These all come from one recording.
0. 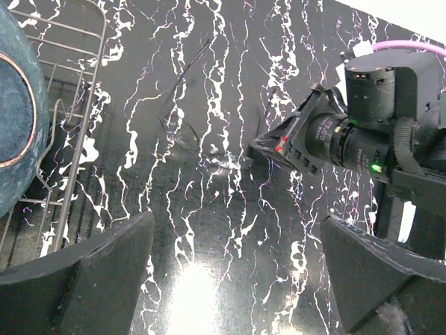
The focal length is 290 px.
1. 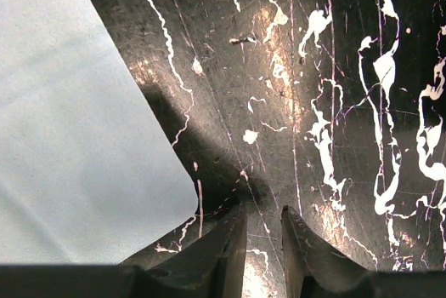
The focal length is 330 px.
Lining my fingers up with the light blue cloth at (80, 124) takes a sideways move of 6 cm left.
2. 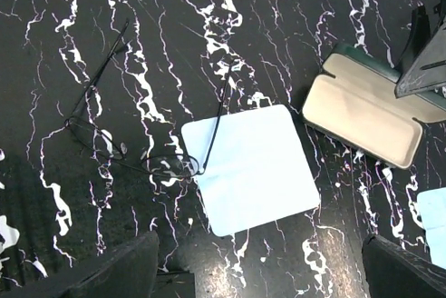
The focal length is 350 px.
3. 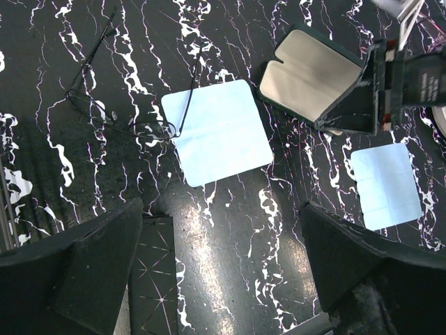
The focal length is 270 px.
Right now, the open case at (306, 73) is 37 cm from the gripper tips.
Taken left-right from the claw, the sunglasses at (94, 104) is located 17 cm left.
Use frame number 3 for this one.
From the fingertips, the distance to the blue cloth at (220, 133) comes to 26 cm.
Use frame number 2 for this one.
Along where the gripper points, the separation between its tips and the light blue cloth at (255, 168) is 21 cm.
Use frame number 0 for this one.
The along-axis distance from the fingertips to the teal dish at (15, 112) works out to 13 cm.
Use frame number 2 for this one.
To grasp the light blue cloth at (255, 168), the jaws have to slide left.
